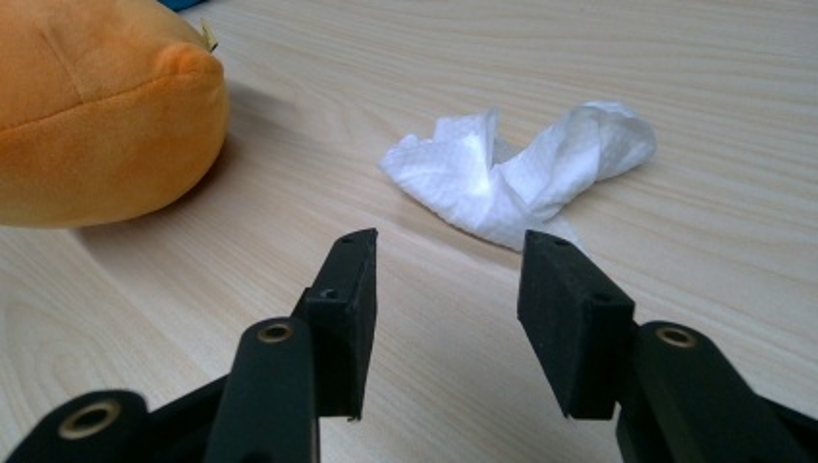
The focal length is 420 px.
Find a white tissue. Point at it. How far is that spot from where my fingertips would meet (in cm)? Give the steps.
Where the fingertips would meet: at (442, 255), depth ≈ 11.2 cm
White tissue: at (498, 191), depth ≈ 16.3 cm
Ahead = object depth − fingertip depth = 16.3 − 11.2 = 5.1 cm
Right of the fingertips ≈ 2.6 cm
Down from the fingertips ≈ -2.2 cm
Distance = √(ahead² + right² + down²) = √(5.1² + 2.6² + (-2.2)²) = 6.1 cm
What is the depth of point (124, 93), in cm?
16.6
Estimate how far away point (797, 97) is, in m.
0.186
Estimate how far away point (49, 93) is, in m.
0.154
